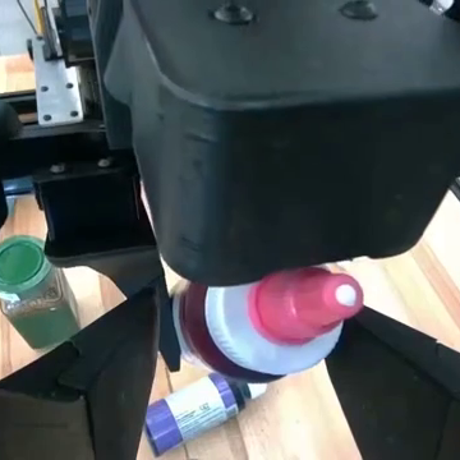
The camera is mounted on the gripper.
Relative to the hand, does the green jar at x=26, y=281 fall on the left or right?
Left.

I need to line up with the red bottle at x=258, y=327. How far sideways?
Right by 0.2 centimeters.

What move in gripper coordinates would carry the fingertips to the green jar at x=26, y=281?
Left by 12.4 centimeters / down by 6.4 centimeters / forward by 14.2 centimeters.

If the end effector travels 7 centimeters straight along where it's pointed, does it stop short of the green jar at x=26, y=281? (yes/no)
Yes.

